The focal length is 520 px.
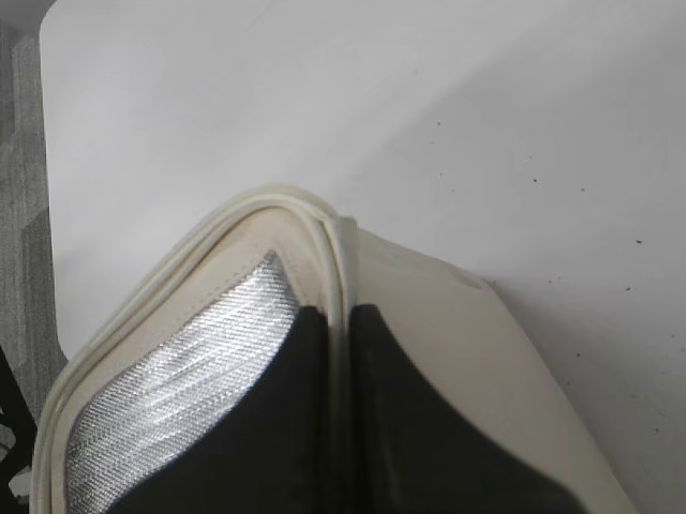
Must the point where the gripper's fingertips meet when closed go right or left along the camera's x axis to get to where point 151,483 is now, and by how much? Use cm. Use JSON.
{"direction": "left", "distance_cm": 2.1}

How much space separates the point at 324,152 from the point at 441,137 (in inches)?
3.05

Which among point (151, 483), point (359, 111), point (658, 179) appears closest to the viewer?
point (151, 483)

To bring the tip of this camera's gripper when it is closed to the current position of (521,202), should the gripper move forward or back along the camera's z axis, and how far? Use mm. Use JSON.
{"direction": "forward", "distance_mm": 129}

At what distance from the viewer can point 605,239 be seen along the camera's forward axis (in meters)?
0.229

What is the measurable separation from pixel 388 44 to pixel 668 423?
0.783 ft

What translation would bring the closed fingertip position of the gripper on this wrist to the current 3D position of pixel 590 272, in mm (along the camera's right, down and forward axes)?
(108, -10, 109)

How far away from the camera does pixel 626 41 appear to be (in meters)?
0.235

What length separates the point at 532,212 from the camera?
246 millimetres

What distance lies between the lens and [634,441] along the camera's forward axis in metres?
0.212

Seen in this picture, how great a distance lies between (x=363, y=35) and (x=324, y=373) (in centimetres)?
27.8

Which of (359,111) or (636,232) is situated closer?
(636,232)

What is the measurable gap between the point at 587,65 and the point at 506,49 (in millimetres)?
42

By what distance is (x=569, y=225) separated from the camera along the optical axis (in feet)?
0.778

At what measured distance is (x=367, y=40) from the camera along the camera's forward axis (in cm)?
32.6

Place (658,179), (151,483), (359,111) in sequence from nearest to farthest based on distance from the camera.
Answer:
(151,483), (658,179), (359,111)

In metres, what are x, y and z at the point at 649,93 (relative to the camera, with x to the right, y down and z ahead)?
(0.130, -0.062, 0.226)

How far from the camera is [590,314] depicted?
228 millimetres

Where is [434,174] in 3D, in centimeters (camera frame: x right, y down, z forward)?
(4.7, -3.4, 27.6)

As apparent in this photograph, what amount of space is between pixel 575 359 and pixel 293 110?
8.83 inches

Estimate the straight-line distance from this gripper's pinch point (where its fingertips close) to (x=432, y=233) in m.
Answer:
0.159

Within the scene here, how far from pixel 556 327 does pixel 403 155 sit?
11.8 centimetres

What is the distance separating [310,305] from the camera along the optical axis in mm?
116

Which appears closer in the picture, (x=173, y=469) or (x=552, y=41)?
(x=173, y=469)

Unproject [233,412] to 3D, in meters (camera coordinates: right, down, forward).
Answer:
(-0.016, 0.026, 0.078)

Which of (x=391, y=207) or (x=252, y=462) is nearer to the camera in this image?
(x=252, y=462)

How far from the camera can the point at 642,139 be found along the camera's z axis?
22.5 cm
